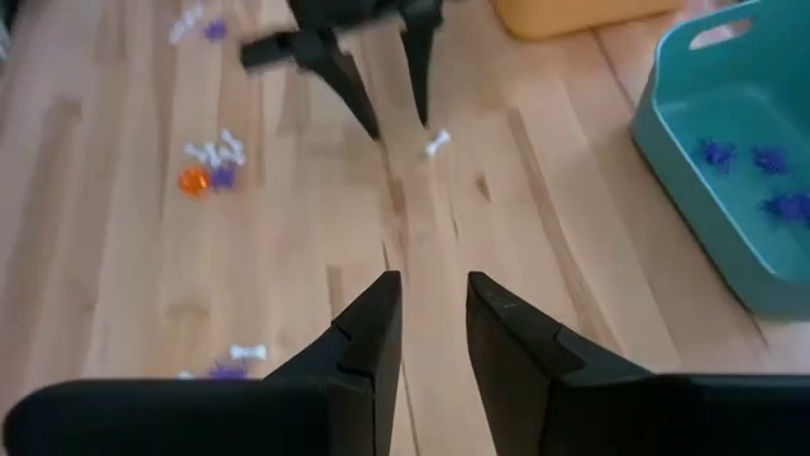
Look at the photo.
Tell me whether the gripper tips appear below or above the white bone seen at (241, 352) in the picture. Above.
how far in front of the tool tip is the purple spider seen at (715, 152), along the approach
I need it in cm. 21.3 centimetres.
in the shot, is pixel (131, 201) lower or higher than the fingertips Higher.
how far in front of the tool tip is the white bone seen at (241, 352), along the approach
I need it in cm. 13.6 centimetres.
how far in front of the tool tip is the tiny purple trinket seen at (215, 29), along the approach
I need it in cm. 36.8 centimetres.
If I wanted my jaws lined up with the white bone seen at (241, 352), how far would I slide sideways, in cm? 12.1 centimetres to the left.
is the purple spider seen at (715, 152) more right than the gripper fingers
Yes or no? Yes.
